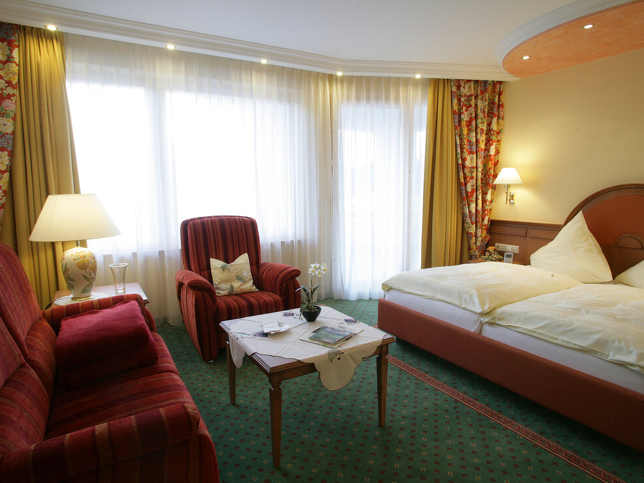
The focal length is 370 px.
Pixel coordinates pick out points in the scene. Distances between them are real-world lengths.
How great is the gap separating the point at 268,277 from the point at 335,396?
1.34 m

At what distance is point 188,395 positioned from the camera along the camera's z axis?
1693 millimetres

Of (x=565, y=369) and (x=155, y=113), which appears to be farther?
(x=155, y=113)

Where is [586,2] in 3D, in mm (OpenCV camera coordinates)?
(1927, -1741, 2731)

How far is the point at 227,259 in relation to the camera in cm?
358

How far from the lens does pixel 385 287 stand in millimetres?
3480

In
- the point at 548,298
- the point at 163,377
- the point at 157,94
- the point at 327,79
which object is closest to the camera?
the point at 163,377

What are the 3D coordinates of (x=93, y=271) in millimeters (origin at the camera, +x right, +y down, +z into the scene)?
(-1658, 220, 2668)

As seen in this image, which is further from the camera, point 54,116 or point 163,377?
point 54,116

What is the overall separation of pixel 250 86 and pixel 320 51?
0.83 m

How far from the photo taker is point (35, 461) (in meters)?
1.01

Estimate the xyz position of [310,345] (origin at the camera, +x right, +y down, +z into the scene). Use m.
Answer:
(-0.06, 0.57, 2.04)

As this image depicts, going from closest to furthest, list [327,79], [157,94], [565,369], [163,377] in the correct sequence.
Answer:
[163,377]
[565,369]
[157,94]
[327,79]

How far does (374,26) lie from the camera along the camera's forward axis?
130 inches

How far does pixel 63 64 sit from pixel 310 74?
2.41m

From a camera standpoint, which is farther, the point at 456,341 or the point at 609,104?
the point at 609,104

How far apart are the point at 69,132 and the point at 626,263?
5.20 metres

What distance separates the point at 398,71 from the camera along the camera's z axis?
4273 mm

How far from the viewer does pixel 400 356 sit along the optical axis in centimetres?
311

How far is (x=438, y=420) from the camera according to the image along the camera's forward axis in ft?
7.36

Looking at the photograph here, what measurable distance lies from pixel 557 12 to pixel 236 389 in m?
3.76

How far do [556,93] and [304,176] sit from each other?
2.95 meters

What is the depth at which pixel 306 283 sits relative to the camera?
462 centimetres
